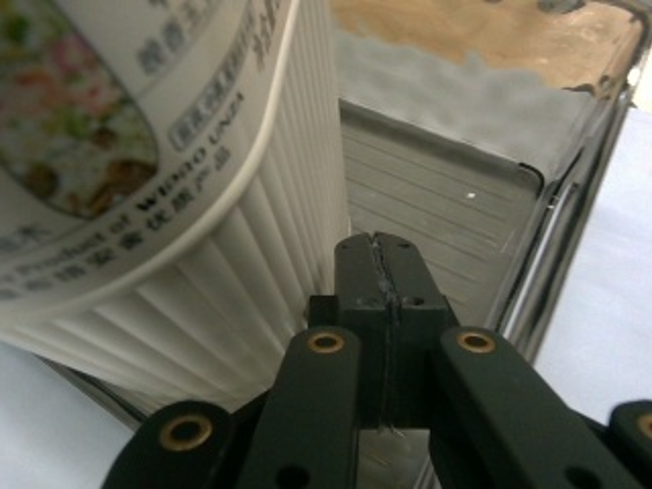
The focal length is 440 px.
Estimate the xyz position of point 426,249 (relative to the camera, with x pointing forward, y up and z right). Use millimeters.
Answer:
(173, -2, 39)

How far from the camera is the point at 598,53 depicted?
13.5cm

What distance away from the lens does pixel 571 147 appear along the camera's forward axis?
151 mm

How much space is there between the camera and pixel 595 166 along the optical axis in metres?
0.095

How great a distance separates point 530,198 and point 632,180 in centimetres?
4.4

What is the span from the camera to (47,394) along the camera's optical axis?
0.526 ft

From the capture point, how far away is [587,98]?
145mm

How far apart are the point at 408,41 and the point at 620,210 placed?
107 millimetres

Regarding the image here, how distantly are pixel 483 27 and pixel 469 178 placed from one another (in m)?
0.059

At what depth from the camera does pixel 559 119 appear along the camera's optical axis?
0.159m

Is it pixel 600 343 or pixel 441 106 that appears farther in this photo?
pixel 441 106

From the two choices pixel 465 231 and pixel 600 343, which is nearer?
pixel 600 343

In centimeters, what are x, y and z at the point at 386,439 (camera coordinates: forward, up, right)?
(12.9, -5.7, 1.8)

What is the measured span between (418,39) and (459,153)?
5.1 centimetres

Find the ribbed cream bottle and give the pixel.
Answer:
(106, 153)

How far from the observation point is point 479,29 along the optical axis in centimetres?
15.0

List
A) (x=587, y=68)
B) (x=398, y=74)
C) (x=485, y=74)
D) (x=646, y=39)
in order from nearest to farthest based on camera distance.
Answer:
(x=646, y=39)
(x=587, y=68)
(x=485, y=74)
(x=398, y=74)

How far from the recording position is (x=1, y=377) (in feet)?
0.541
